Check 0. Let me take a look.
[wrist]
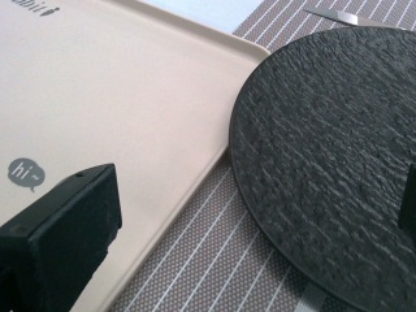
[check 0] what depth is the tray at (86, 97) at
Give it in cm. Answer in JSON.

{"value_cm": 24}

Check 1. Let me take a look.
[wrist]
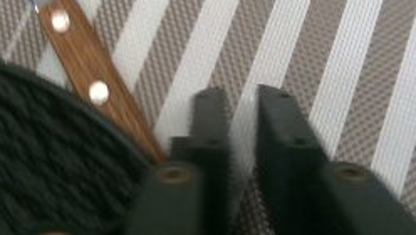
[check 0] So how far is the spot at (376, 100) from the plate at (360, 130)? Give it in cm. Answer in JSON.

{"value_cm": 3}

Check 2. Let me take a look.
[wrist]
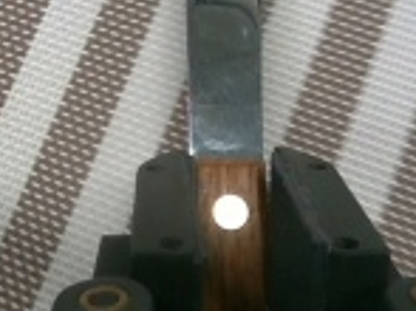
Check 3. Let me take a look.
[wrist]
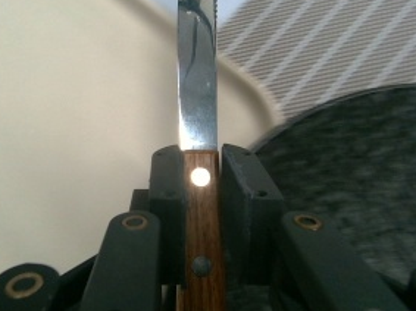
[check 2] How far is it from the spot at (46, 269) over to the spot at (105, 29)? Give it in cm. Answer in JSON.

{"value_cm": 5}

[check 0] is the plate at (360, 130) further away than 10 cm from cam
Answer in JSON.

{"value": true}

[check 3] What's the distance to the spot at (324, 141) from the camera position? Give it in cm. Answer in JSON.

{"value_cm": 13}

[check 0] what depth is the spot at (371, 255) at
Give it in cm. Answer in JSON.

{"value_cm": 14}

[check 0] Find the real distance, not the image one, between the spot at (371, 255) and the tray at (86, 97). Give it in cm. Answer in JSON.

{"value_cm": 23}

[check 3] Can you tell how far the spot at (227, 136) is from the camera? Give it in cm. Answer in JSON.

{"value_cm": 15}

